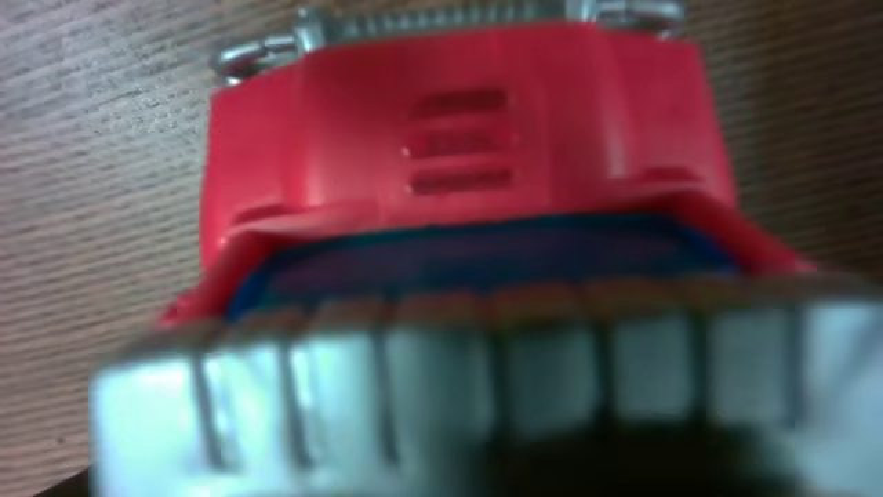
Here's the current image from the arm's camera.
The straight-line distance between the gripper tips and the truck near (455, 138) is 6.8 cm.
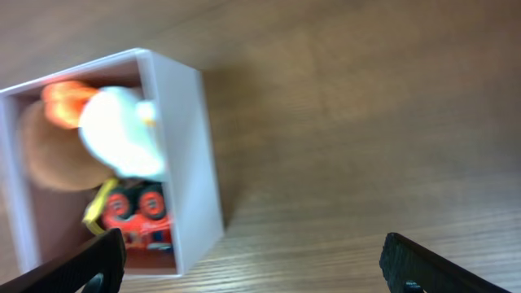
The straight-line distance between the gripper tips and the container near (188, 155) is 16.6 cm.
